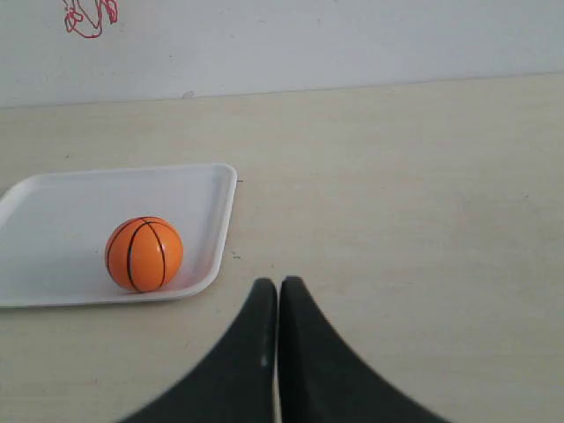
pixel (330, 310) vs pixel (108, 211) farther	pixel (108, 211)
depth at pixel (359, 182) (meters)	0.465
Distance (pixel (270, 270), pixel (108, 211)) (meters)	0.202
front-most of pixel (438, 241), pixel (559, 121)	pixel (438, 241)
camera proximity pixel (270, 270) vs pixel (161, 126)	pixel (270, 270)
